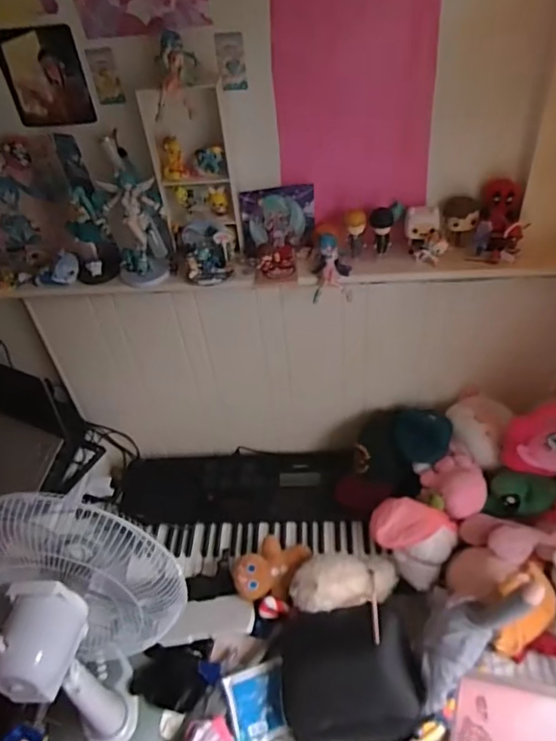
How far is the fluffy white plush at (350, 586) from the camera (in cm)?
120.8
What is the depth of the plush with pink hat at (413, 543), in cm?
121.1
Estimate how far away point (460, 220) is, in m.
1.014
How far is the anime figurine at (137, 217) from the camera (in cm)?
105.4
